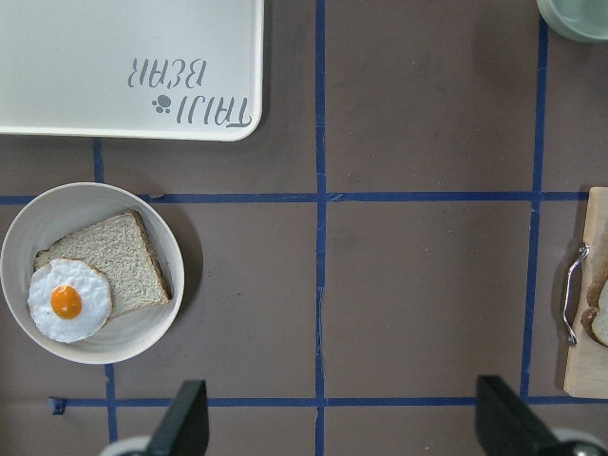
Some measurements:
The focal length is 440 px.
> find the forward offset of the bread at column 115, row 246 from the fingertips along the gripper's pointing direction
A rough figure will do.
32 cm
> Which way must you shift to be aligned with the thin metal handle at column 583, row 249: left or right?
right
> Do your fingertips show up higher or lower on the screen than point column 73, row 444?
higher
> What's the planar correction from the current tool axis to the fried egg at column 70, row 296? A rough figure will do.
26 cm to the left and 5 cm down
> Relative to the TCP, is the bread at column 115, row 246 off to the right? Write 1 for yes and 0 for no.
0
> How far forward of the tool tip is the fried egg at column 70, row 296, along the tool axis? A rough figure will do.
31 cm
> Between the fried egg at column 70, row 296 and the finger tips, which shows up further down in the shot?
the finger tips
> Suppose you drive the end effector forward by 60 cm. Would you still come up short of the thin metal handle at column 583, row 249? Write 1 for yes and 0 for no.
0
